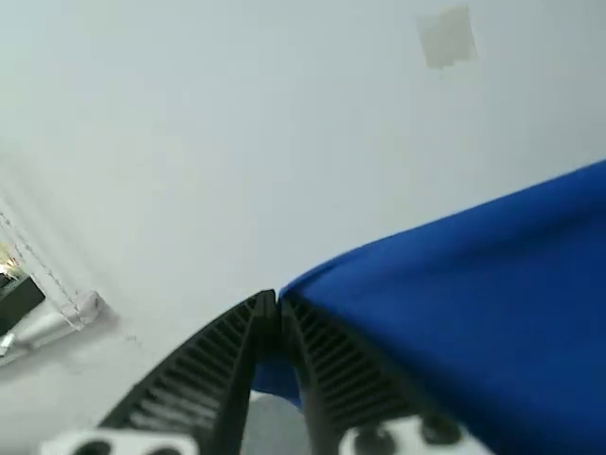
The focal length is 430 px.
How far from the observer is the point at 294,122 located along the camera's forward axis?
0.53m

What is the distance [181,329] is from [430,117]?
0.45 metres

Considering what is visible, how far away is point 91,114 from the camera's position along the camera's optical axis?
1.674 ft

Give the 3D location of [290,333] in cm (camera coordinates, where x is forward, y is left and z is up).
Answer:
(11.7, 0.3, -2.9)

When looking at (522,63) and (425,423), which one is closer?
(425,423)

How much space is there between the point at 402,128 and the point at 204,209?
0.28 metres

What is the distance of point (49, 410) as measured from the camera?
0.65 metres

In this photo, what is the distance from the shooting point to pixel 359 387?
0.295 feet

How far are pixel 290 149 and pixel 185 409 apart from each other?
18.93 inches

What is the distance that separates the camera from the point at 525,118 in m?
0.55

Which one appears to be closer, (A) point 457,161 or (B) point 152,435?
(B) point 152,435

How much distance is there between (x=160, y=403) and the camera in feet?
0.28

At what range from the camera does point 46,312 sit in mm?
568

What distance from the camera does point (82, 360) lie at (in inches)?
24.52

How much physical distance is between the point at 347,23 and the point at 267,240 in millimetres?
287

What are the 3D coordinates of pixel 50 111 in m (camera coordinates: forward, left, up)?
(0.505, 0.296, 0.138)

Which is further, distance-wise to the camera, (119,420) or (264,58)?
(264,58)

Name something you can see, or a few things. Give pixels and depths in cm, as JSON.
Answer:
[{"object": "pale wall", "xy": [237, 142], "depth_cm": 53.6}]
